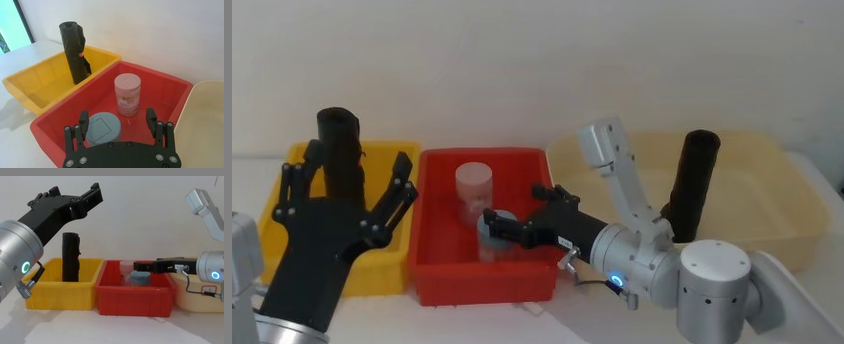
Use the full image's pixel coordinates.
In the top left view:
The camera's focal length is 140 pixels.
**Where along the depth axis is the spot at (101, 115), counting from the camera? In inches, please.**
7.7 in.

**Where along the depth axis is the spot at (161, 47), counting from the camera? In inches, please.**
14.1 in.

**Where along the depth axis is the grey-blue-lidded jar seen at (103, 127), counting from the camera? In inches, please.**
7.1 in.

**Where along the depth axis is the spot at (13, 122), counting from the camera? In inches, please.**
12.0 in.

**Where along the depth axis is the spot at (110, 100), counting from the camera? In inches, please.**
13.1 in.

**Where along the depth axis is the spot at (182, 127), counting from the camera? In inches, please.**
10.2 in.

